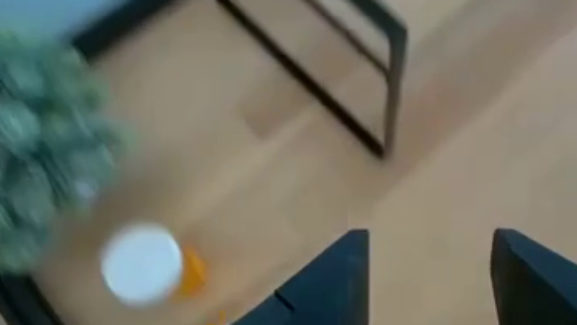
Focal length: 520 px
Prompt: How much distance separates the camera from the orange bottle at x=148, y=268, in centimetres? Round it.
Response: approx. 32 cm

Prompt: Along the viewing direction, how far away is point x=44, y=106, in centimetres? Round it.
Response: approx. 32 cm

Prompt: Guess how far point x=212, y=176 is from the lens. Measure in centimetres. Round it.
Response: approx. 41 cm

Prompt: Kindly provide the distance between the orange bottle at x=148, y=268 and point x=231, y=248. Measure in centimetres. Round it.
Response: approx. 8 cm

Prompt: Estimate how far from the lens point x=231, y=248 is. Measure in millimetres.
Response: approx. 391 mm

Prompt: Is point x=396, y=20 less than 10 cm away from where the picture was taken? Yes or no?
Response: no

